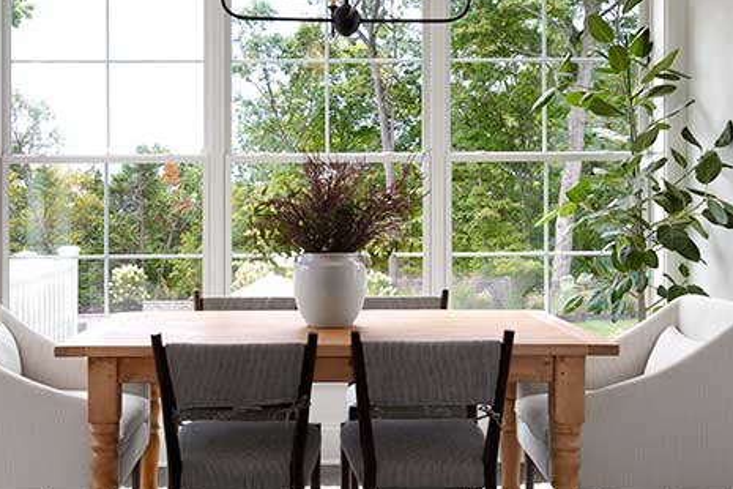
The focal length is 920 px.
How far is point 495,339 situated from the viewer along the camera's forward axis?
9.11ft

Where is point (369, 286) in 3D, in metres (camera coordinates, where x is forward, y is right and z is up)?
(4.54, 0.02, -0.21)

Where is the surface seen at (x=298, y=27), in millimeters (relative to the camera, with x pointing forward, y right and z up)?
(4465, -330, 1056)

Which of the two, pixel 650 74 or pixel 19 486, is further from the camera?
pixel 650 74

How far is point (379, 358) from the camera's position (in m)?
2.50

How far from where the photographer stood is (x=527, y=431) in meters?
3.07

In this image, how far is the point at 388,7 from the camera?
4.53m

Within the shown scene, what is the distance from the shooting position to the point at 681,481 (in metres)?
2.85

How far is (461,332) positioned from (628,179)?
1778mm

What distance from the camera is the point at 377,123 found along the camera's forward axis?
451cm

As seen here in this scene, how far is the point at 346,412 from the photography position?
435 cm

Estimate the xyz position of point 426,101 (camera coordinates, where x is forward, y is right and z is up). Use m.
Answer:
(4.50, 0.29, 0.70)

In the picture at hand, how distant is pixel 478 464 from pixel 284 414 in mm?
579

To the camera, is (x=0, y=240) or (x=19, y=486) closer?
(x=19, y=486)

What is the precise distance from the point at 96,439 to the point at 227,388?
19.0 inches

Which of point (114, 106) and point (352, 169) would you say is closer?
point (352, 169)

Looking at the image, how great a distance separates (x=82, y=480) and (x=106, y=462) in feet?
0.53

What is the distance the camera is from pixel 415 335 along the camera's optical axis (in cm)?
292

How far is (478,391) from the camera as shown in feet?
8.29

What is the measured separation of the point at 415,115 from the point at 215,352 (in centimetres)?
236

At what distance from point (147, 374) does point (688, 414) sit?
165 cm
